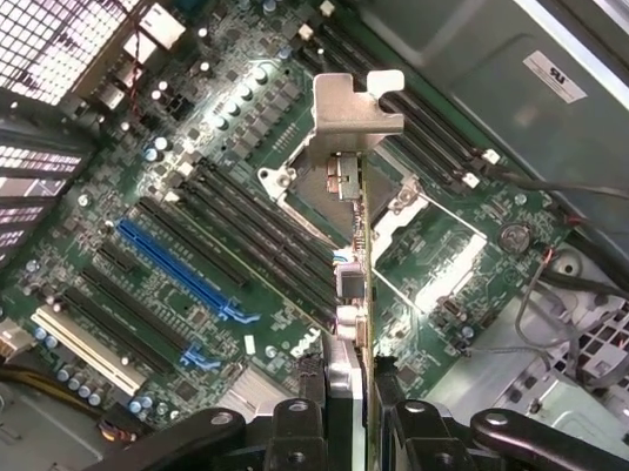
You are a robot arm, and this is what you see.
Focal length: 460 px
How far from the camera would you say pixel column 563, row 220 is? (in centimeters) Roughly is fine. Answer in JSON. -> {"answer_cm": 32}
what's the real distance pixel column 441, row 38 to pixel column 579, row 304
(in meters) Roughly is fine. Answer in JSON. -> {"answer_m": 0.23}
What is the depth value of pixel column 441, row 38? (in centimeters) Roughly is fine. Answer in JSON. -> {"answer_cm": 25}
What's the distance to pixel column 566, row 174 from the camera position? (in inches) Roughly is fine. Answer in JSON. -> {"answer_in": 11}
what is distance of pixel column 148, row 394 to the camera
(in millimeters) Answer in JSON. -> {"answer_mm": 326}
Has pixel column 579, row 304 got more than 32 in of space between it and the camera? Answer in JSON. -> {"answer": false}
